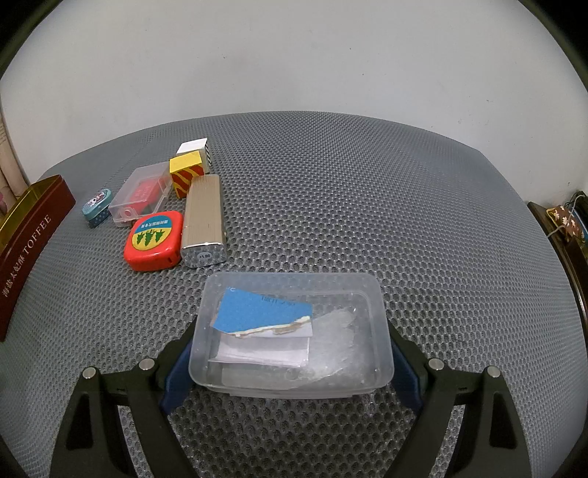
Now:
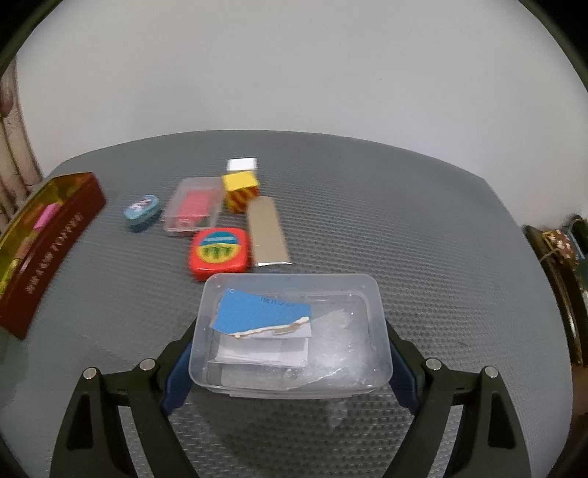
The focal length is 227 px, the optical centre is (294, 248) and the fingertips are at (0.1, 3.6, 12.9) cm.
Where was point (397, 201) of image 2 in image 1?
[387, 176]
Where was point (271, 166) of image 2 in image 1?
[232, 147]
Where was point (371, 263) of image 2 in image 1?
[359, 246]
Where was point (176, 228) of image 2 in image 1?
[123, 218]
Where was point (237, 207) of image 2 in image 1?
[182, 189]
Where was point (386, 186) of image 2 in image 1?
[372, 159]
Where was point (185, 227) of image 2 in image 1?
[129, 216]
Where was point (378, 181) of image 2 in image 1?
[362, 154]
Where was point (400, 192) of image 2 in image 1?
[389, 165]
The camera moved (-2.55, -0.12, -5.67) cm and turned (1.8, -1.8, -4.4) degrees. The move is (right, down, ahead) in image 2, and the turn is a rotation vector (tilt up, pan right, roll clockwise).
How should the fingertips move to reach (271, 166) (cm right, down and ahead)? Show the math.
Match in image 1: (232, 147)
Lens distortion: too large to triangulate
Depth ≈ 31.5 cm
Right of the camera ≈ -3.4 cm
Down from the camera ≈ -11.8 cm
From the fingertips = (right, down, depth) - fingertips = (-3.4, -11.8, 31.5) - (0.1, 3.6, 12.9) = (-3.5, -15.4, 18.6) cm
Would the fingertips close on that exact spot? no
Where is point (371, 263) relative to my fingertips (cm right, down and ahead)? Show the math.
Match in image 1: (359, 246)
Lens distortion: small
Corrected for the turn = (359, 246) rotated by (-1.8, 1.8, 4.4) degrees = (367, 258)
Parallax in y = 258 - 263 = -5 px, too small to triangulate
Depth ≈ 21.5 cm
Right of the camera ≈ 7.6 cm
Down from the camera ≈ 1.6 cm
From the fingertips = (right, down, depth) - fingertips = (7.6, 1.6, 21.5) - (0.1, 3.6, 12.9) = (7.5, -2.0, 8.6) cm
Would the fingertips close on that exact spot? no
